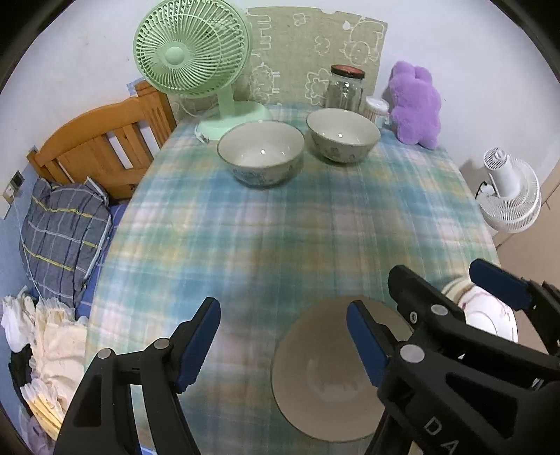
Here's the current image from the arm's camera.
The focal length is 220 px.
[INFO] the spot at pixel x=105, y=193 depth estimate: 67.6 centimetres
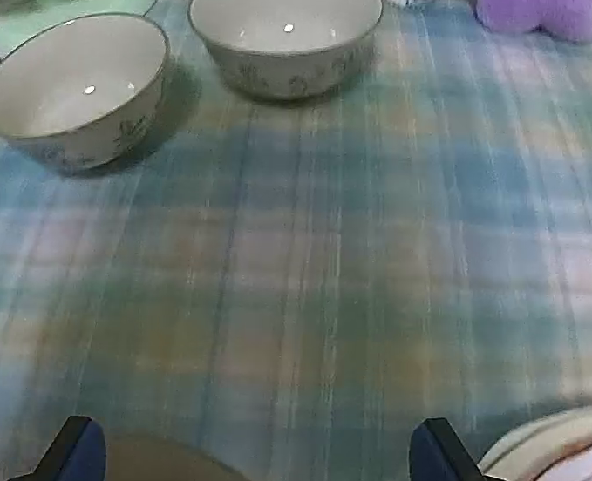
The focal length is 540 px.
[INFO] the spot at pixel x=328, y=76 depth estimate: 33.0 centimetres
